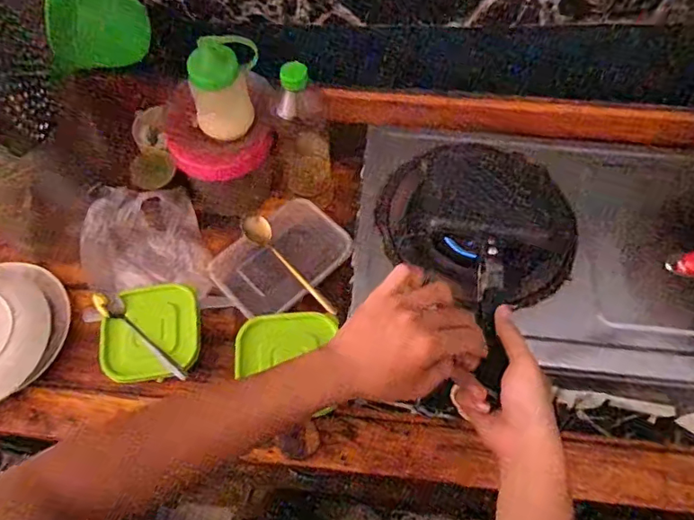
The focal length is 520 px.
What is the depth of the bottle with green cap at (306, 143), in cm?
70.7
